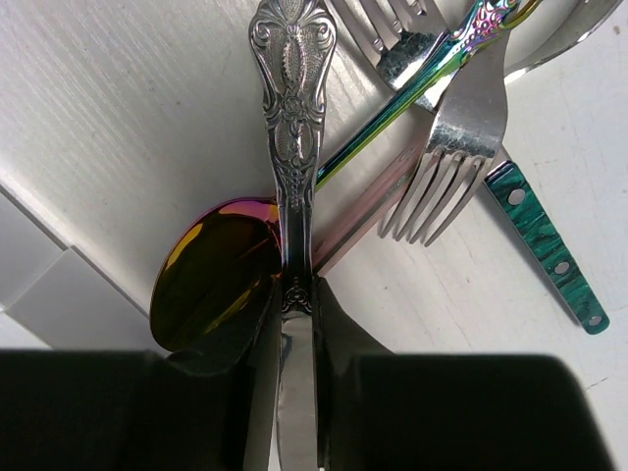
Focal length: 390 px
Looking at this photo, what's the depth of the surface at (40, 39), in cm?

Approx. 11.4 centimetres

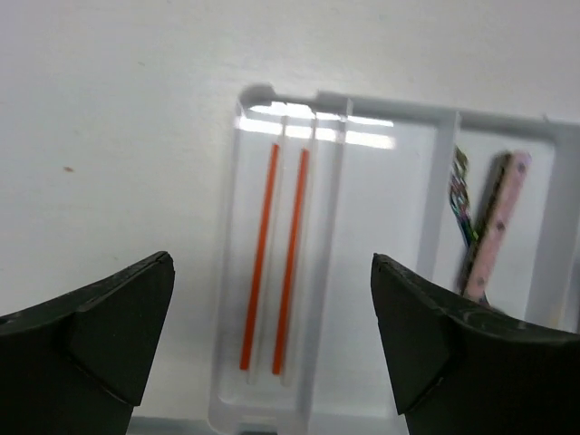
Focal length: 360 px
Looking at this photo, what's the depth of the surface at (82, 180), in cm?

Approx. 28.1 centimetres

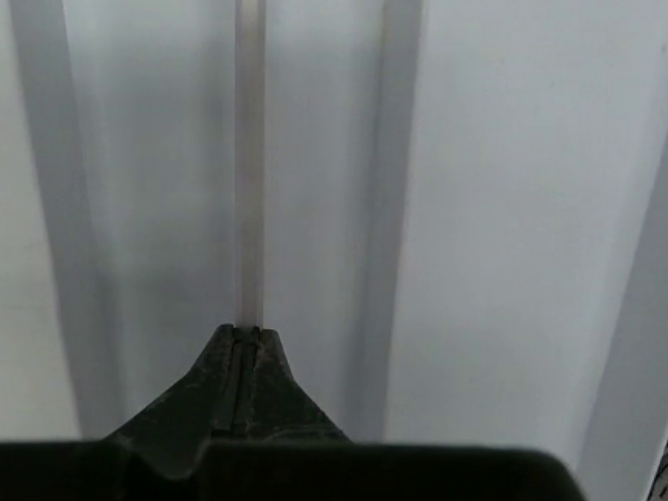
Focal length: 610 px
Looking at this photo, what's the depth of the surface at (308, 186), in cm?

Approx. 16.5 centimetres

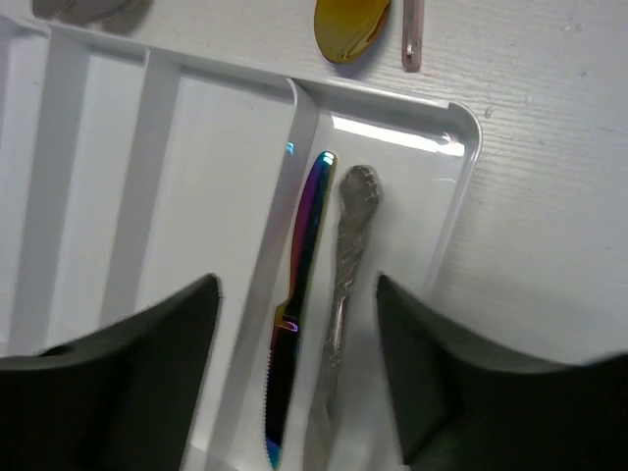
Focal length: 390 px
Looking at this photo, what's the depth of the surface at (308, 318), in cm?

Approx. 24.7 centimetres

